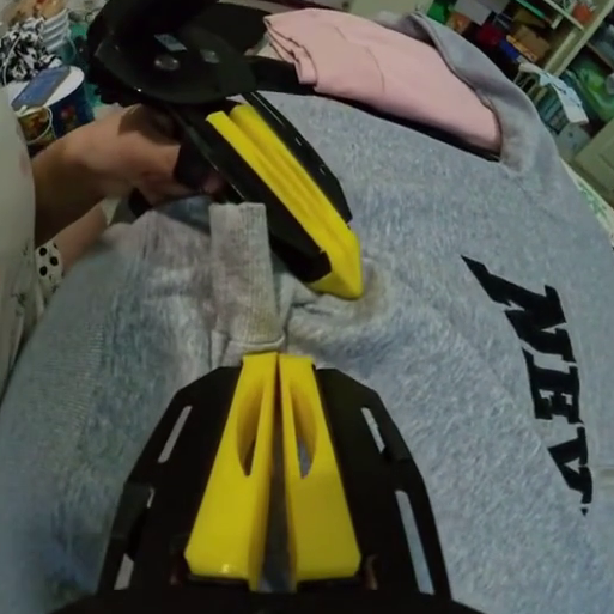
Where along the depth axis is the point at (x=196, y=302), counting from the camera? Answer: 26.4 cm
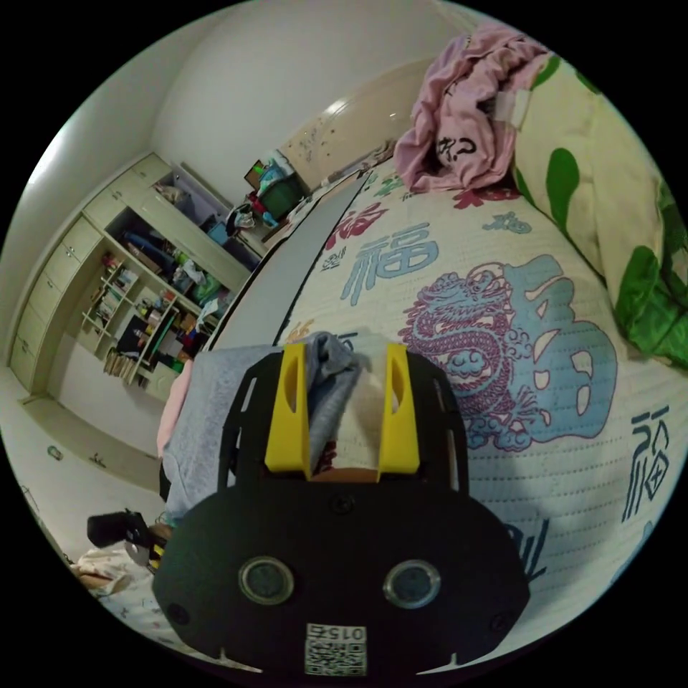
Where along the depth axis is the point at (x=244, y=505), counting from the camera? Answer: 4.3 cm
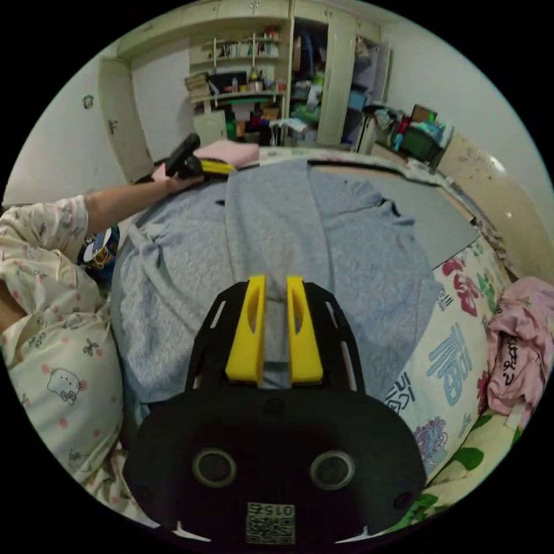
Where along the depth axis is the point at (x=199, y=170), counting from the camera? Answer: 48.3 cm
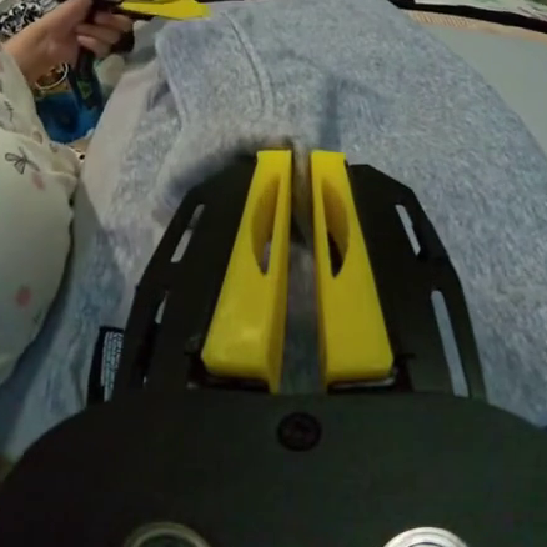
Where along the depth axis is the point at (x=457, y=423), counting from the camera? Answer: 5.3 cm
